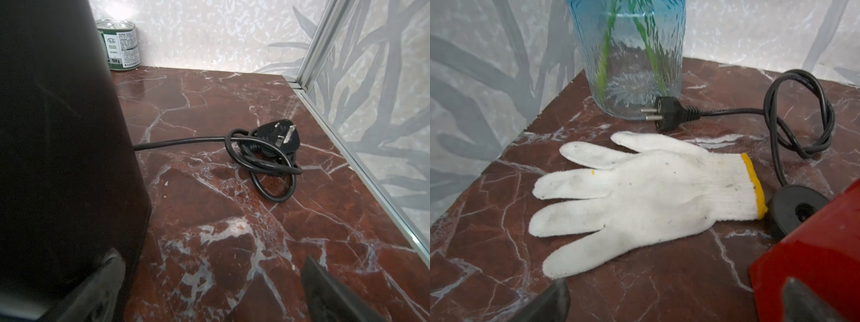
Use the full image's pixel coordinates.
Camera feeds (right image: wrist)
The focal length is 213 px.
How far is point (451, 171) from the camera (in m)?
0.23
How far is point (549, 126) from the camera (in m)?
0.26
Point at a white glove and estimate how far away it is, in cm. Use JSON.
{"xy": [645, 198], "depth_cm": 19.5}
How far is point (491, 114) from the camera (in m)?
0.26
